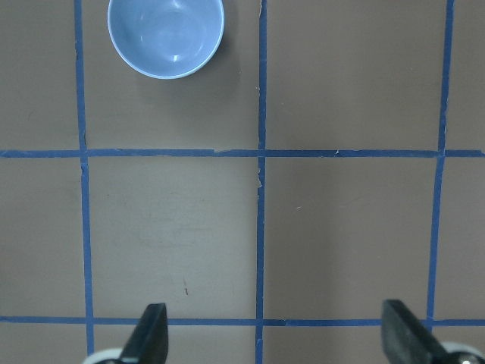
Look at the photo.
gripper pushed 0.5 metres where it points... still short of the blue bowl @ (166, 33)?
nope

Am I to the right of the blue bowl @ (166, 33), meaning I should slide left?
yep

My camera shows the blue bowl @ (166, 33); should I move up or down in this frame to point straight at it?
up

